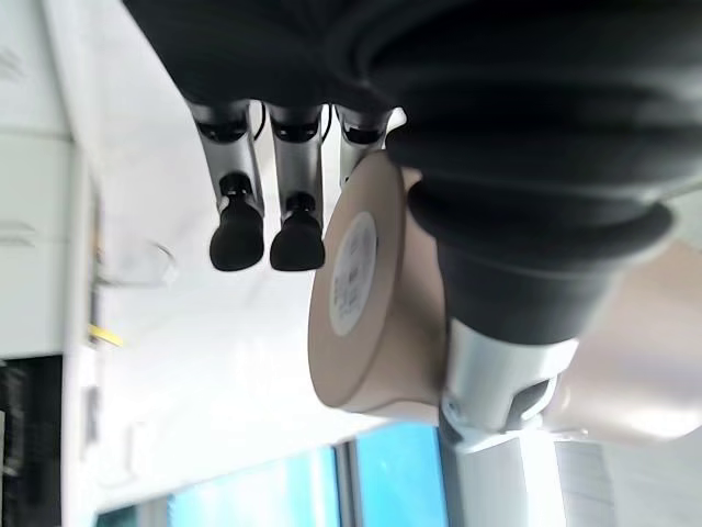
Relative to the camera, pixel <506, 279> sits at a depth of 2.5 inches.
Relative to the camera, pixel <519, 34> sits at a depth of 1.7 inches.
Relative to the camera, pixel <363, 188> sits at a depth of 4.7 inches.
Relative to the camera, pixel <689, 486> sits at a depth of 52.1 inches.
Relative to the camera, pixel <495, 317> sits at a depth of 2.8 inches.
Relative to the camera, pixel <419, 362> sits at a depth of 3.7 inches.
